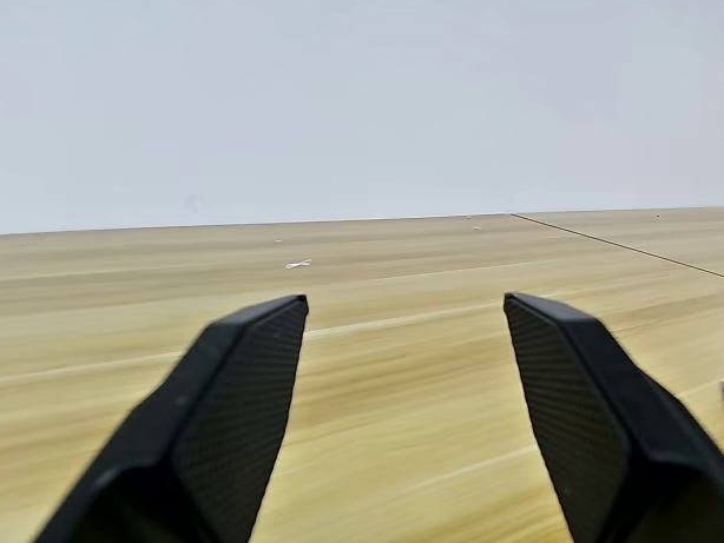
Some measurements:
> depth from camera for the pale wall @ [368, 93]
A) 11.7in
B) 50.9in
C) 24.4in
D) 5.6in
C) 24.4in
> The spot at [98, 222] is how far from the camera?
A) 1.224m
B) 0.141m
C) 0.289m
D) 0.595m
D) 0.595m
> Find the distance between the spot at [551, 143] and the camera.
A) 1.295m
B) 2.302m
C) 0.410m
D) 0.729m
D) 0.729m
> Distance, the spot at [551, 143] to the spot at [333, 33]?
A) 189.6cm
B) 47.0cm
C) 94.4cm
B) 47.0cm
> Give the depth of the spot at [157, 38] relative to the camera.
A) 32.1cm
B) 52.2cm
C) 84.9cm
B) 52.2cm
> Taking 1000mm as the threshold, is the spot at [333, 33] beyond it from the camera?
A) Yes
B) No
B) No
